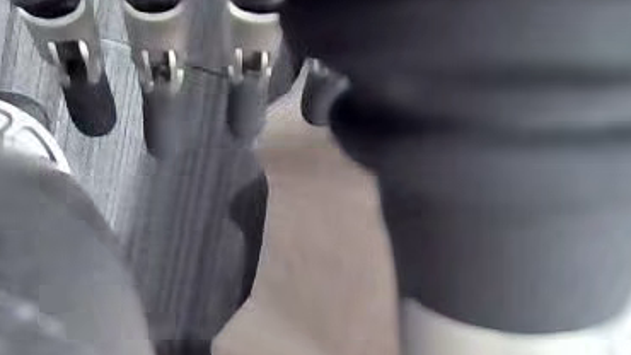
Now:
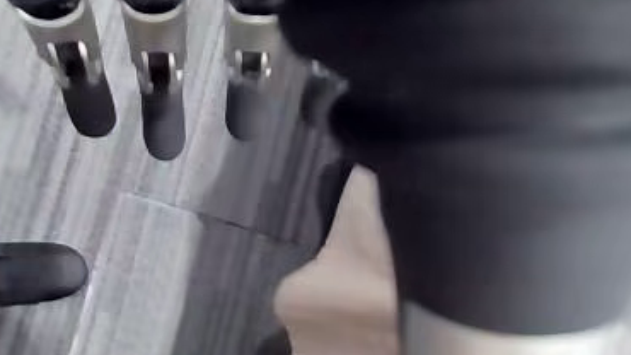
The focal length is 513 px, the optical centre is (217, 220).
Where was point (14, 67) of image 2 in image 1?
out of view
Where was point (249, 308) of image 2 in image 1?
[221, 160]
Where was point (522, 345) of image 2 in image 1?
on the gripper
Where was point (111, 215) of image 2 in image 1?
hidden
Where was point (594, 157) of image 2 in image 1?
on the gripper
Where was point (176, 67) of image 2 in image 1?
on the gripper
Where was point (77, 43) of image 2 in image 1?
on the gripper
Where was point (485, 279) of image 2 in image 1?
on the gripper
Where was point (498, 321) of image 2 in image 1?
on the gripper
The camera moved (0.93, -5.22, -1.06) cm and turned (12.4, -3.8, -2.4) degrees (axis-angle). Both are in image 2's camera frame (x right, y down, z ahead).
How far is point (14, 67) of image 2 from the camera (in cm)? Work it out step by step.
Same point in image 1: out of view, so can't triangulate
Depth ≈ 60.4 cm
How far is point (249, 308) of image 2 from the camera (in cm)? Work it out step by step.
Same point in image 1: (221, 160)
Lens distortion: small
Without the rotation = (221, 160) rotated by (-12.4, 3.8, 2.4) degrees = (255, 272)
Parallax in y = 272 - 308 = -36 px
Pixels from centre = 272 - 220 = 52 px
Depth = (focal length × move down - pixels from centre × move ahead) / parallax = (513 × (-5.22) - 52 × (-1.06)) / (-36) = (-2677.86 - (-55.12)) / (-36) = -2622.74 / (-36) = 72.9 cm
